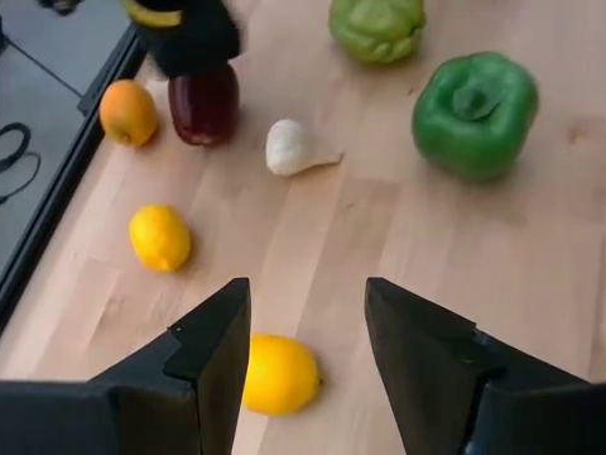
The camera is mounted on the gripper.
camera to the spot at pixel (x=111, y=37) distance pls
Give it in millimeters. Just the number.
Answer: 2112
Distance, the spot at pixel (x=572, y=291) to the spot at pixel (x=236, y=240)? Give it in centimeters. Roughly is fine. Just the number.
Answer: 26
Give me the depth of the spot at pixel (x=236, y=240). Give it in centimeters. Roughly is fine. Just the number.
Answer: 37
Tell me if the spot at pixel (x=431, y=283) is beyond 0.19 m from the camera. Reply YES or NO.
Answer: YES.
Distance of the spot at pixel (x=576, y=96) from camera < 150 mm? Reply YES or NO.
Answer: NO.
